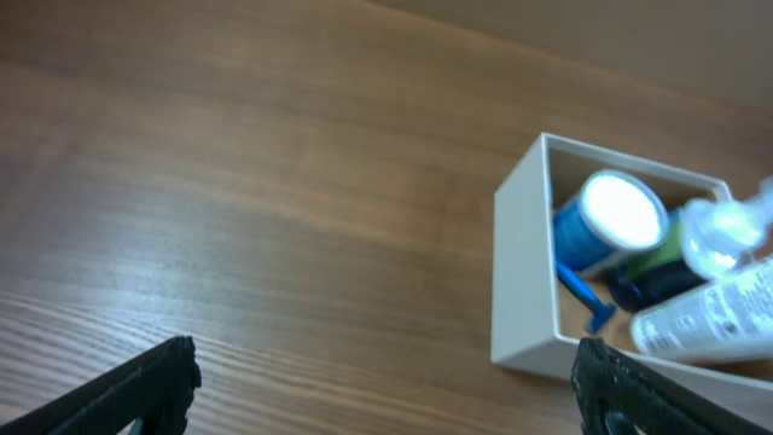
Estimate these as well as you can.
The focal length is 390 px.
How big is the sideways gap from the hand to the box seen at (540, 318), and which way?
=> 109 millimetres to the right to line up with the box seen at (540, 318).
depth of the box seen at (540, 318)
=> The depth is 277 millimetres.
